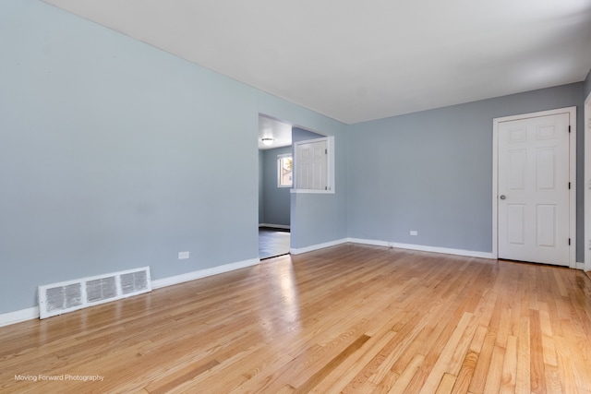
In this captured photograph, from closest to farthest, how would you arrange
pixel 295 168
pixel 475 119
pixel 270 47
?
pixel 270 47, pixel 475 119, pixel 295 168

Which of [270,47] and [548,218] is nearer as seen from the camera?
[270,47]

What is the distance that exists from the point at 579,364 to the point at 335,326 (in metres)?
1.45

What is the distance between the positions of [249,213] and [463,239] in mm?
3637

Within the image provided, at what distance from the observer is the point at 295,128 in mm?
6023

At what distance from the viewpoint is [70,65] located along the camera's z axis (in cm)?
245

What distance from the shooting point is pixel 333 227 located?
5703 mm

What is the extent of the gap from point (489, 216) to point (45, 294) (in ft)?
18.6

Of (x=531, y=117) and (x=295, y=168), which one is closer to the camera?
(x=531, y=117)

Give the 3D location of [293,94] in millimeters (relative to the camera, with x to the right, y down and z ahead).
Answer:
(-36, -1616, 4340)

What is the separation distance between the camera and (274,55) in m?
3.15

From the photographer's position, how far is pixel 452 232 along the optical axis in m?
4.82

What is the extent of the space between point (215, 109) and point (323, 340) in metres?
2.97

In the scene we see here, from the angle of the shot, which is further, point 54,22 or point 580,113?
point 580,113

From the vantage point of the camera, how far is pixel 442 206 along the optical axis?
4.91 metres

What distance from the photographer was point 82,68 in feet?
8.26

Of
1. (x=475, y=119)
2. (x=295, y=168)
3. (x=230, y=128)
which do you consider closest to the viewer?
(x=230, y=128)

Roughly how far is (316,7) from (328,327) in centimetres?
263

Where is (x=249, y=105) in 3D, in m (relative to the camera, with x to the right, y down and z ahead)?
(-0.66, -1.32, 3.99)

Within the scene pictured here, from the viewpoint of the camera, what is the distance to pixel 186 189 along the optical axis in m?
3.25

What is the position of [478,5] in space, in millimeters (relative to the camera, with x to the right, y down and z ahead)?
(1561, -1628, 2344)

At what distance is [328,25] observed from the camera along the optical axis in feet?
8.55

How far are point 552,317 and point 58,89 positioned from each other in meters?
4.59
